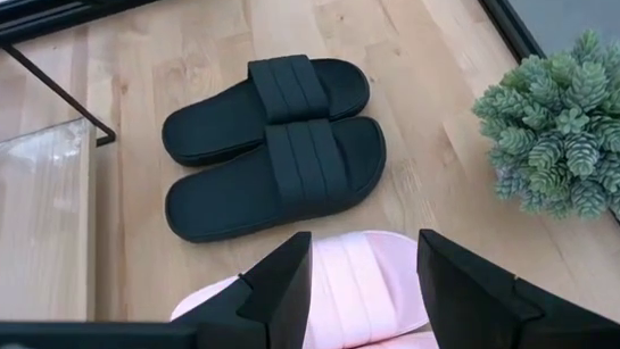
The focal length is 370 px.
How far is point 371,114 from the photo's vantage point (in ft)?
1.40

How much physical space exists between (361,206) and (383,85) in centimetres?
15.5

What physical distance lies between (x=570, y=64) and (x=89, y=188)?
0.46 m

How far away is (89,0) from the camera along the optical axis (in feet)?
1.82

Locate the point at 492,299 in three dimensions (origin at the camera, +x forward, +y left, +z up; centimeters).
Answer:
(6.3, -3.2, -2.2)

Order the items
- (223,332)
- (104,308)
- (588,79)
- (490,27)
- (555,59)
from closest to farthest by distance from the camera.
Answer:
(223,332), (588,79), (555,59), (104,308), (490,27)

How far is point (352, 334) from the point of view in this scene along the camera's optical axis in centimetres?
28.8

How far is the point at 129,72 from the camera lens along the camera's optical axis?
523mm

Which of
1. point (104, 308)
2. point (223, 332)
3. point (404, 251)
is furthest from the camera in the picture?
point (104, 308)

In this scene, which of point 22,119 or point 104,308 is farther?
point 22,119

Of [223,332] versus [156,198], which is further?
[156,198]

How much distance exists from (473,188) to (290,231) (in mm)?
193

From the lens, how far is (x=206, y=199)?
0.38 metres

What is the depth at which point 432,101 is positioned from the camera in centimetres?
41.8

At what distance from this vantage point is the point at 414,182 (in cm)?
38.2

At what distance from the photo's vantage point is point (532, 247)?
33.3 centimetres

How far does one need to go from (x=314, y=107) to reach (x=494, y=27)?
0.841 ft

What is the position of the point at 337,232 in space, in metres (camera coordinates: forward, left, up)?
(0.376, -0.029, -0.060)

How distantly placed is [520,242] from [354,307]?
6.88 inches

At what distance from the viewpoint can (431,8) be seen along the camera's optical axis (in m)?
0.48

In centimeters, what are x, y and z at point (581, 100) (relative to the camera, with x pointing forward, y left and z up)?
(24.4, -18.9, 5.1)

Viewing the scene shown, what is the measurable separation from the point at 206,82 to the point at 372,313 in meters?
0.36
